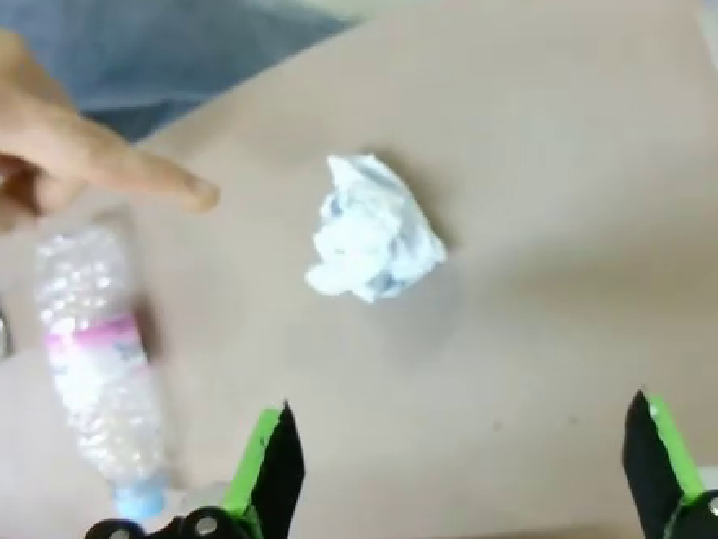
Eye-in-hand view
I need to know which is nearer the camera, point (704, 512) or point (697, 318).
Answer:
Point (704, 512)
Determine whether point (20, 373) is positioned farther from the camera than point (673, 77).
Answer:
Yes
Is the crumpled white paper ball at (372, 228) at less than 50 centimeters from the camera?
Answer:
Yes
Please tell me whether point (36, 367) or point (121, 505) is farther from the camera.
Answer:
Point (36, 367)
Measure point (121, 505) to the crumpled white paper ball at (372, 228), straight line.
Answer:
23.6 centimeters
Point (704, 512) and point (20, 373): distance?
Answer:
45.2 centimeters
